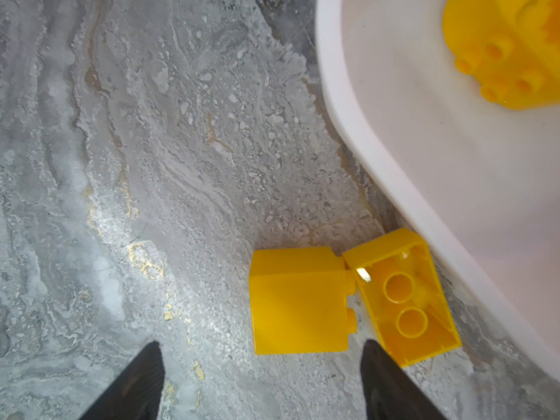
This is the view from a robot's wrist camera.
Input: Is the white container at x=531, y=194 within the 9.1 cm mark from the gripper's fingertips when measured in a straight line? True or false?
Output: False
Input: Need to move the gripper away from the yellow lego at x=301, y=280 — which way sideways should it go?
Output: Left
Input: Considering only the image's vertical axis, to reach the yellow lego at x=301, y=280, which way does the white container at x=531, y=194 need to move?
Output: Down
